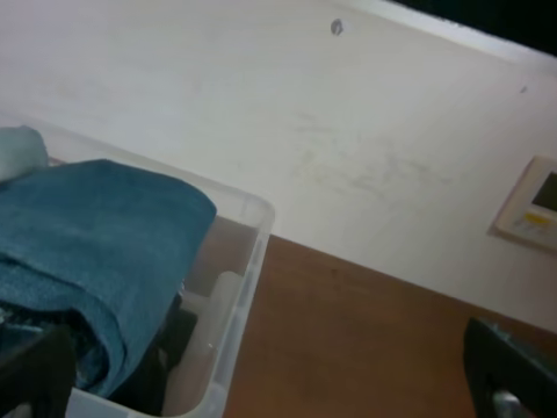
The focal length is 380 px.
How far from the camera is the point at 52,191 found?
0.290m

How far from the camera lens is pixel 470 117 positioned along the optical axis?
57.1 centimetres

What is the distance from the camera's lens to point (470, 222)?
0.627 m

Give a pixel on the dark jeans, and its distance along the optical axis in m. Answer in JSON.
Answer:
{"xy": [84, 256], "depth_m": 0.196}

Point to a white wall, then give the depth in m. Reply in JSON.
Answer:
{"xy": [349, 139], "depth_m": 0.592}

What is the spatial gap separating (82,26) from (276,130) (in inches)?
13.37

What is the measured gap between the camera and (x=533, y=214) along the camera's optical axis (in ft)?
2.009

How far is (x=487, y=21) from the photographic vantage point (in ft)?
1.727

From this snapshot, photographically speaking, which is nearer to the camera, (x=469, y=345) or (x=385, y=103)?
(x=469, y=345)

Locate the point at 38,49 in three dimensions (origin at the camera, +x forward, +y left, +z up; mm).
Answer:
(571, 383, 255)

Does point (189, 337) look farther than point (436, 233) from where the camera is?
No

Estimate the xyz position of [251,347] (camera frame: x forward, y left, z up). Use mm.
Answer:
(386, 29, -142)

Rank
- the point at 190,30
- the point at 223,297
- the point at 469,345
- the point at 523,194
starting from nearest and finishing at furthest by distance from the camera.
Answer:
the point at 469,345, the point at 223,297, the point at 190,30, the point at 523,194

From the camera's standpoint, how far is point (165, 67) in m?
0.570

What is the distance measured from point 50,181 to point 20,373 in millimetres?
281

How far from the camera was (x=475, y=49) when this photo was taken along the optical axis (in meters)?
0.539

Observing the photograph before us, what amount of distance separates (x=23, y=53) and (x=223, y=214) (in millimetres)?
473

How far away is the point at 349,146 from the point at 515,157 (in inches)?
9.71

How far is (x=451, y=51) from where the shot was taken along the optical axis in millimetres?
542
